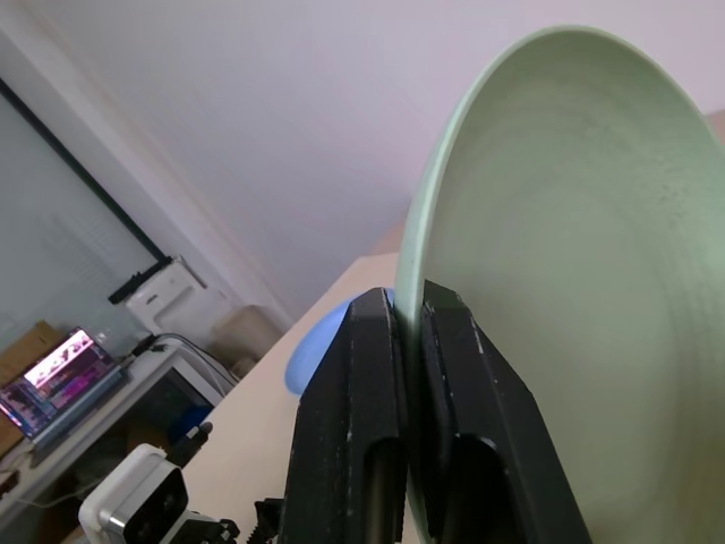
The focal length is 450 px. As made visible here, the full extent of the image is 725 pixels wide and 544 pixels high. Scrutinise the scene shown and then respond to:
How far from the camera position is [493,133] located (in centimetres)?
12.4

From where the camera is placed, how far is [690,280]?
171mm

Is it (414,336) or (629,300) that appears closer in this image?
(414,336)

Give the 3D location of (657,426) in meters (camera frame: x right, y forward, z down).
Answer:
(0.103, 0.151, 0.053)

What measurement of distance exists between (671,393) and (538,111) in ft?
0.363

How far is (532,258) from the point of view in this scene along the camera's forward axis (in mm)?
135

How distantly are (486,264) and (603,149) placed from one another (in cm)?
7.3

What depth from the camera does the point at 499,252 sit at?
12.7cm

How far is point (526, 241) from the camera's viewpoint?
0.134 m

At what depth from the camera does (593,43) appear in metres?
0.128

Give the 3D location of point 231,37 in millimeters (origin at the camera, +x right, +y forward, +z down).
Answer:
(-252, 895, -472)

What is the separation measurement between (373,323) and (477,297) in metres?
0.054

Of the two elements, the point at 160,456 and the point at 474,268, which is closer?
the point at 474,268

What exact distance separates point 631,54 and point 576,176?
0.040 metres

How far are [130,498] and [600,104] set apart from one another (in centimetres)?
28.9

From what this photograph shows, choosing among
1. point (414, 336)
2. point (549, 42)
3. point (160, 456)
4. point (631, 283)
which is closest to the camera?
point (414, 336)

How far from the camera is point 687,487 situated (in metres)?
0.143

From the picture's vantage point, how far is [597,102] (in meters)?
0.148

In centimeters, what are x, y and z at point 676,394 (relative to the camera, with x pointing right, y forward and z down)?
(11.4, 15.8, 4.4)

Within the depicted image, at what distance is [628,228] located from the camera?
16.3 centimetres

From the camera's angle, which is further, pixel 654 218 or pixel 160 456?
pixel 160 456

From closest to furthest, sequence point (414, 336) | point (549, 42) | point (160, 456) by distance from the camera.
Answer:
1. point (414, 336)
2. point (549, 42)
3. point (160, 456)

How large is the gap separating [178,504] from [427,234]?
0.267 metres
